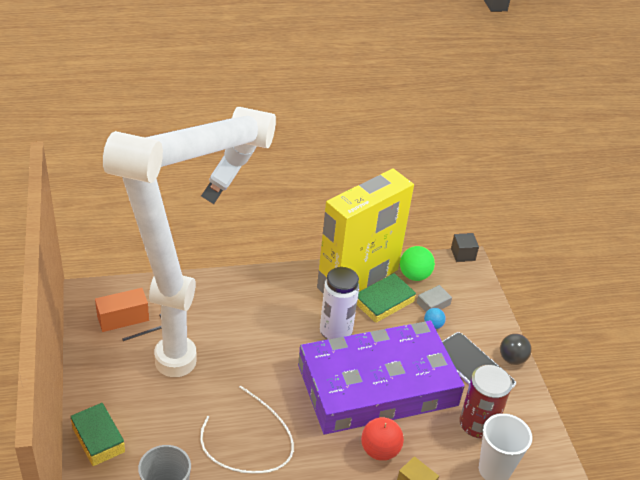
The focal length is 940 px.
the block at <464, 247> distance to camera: 187 cm
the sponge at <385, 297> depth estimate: 177 cm
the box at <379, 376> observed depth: 159 cm
